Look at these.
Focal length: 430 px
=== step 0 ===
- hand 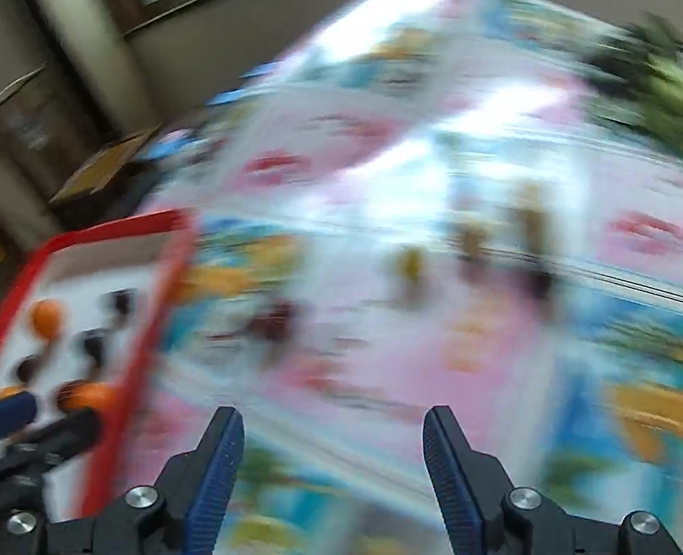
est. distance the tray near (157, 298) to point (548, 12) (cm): 54.9
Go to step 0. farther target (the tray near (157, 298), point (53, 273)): point (53, 273)
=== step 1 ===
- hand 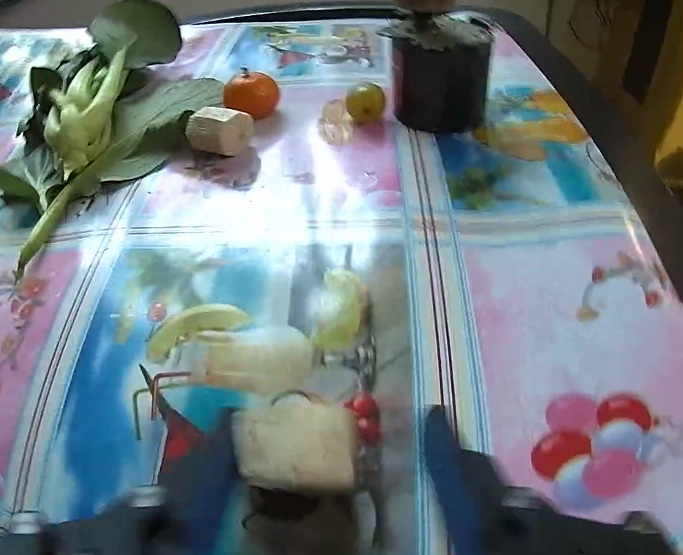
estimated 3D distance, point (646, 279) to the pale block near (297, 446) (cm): 15.3
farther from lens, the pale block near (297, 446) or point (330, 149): point (330, 149)
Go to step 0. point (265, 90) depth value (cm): 41.4
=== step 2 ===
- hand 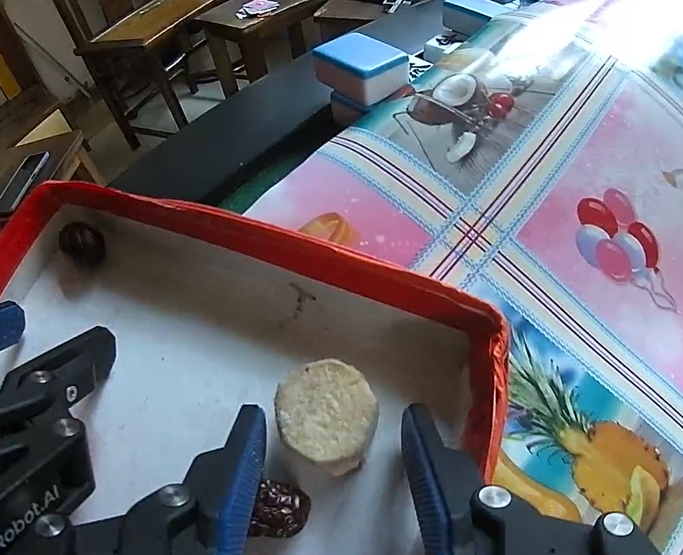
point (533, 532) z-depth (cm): 6.3
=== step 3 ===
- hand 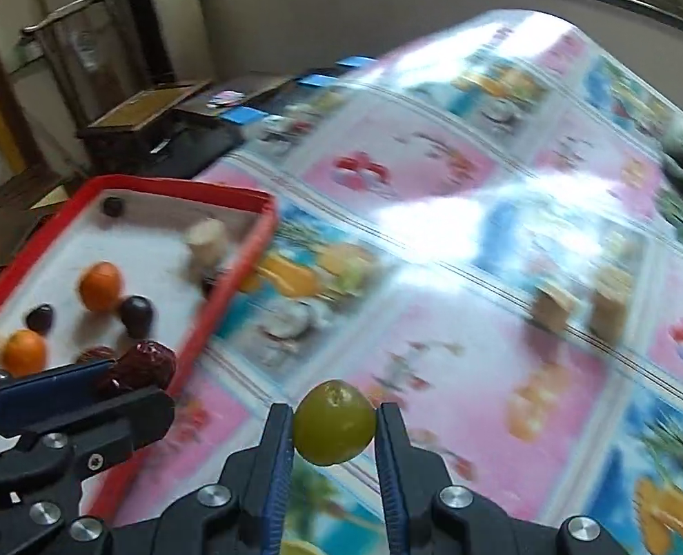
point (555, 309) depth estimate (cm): 22.1
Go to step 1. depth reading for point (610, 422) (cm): 11.4
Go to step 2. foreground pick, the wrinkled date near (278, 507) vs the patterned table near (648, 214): wrinkled date
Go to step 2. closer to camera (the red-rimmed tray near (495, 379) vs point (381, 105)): red-rimmed tray near (495, 379)
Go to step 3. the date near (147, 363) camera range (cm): 12.8
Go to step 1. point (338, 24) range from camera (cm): 34.9
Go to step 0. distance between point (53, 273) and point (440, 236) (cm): 36.8
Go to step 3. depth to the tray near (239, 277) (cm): 26.0
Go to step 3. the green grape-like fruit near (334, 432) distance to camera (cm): 10.9
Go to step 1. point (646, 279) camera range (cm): 14.5
